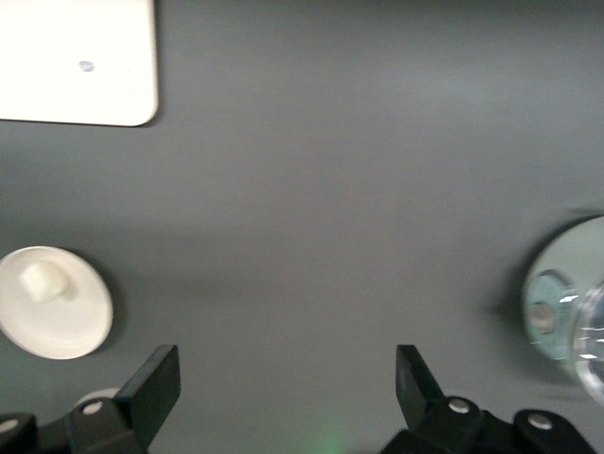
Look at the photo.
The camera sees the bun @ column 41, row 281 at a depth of 22in.
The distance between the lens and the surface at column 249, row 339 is 24in.
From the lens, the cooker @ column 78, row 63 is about 21in away.
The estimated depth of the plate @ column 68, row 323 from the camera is 24in.
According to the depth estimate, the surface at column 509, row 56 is 19in from the camera.
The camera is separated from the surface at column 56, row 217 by 23in.
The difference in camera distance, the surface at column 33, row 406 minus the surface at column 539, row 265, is 6in.
